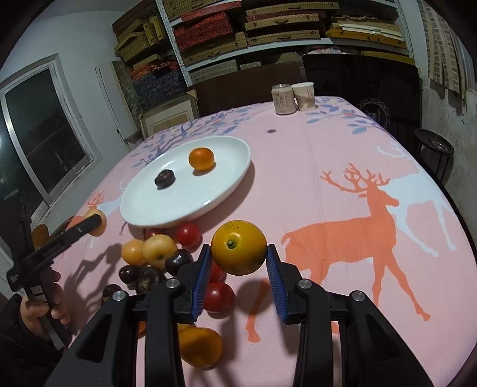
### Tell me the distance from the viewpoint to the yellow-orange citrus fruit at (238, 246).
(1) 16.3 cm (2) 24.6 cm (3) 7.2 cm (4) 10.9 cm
4

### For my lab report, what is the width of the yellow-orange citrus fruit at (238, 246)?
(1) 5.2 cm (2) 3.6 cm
2

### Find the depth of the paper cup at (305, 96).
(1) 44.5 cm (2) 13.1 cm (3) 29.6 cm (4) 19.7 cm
1

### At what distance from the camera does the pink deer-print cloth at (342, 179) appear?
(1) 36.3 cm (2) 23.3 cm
2

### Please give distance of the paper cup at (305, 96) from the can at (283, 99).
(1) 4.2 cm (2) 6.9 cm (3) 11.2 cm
2

